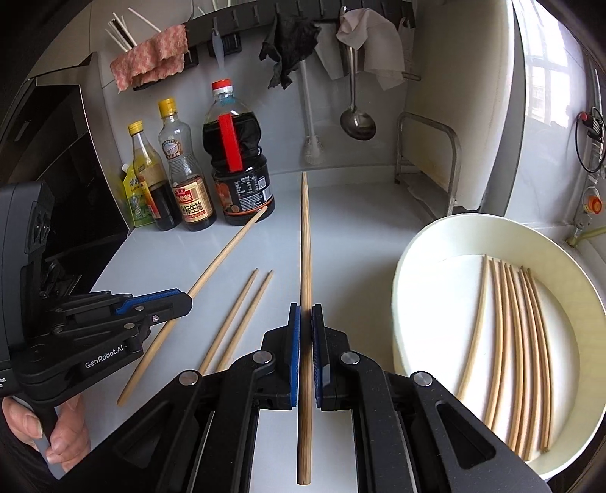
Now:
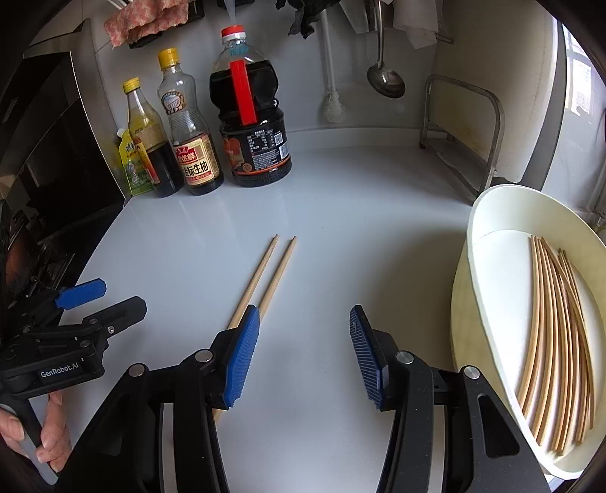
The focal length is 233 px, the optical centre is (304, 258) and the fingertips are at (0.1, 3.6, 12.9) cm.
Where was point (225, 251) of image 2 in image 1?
[215, 281]
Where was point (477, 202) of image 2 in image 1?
[421, 232]
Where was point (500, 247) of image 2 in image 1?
[455, 270]
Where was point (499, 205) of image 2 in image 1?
[449, 233]
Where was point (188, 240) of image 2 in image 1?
[185, 270]
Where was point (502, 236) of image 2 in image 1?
[459, 260]
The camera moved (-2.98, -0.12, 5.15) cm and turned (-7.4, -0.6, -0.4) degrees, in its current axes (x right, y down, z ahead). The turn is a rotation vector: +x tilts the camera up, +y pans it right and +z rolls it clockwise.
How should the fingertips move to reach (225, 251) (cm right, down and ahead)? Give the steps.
Same point in image 1: (215, 281)
Lens distortion: small
Corrected for the turn = (215, 281) rotated by (7.4, 0.6, 0.4) degrees = (218, 250)
Parallax in x = 218 − 225 = -7 px, too small to triangulate
Estimated depth ≈ 26.3 cm
Right of the camera ≈ -9.2 cm
Down from the camera ≈ -0.8 cm
Offset = (right, down, depth) − fingertips = (-9.2, -0.8, 26.3) − (0.1, 3.6, 12.9) = (-9.3, -4.4, 13.4) cm
Between the fingers? no
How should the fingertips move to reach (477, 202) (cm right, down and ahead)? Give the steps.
Same point in image 1: (421, 232)
Lens distortion: too large to triangulate
Estimated depth ≈ 14.7 cm
Right of the camera ≈ 14.1 cm
Down from the camera ≈ -4.5 cm
Offset = (right, down, depth) − fingertips = (14.1, -4.5, 14.7) − (0.1, 3.6, 12.9) = (14.0, -8.1, 1.8) cm
Between the fingers? no
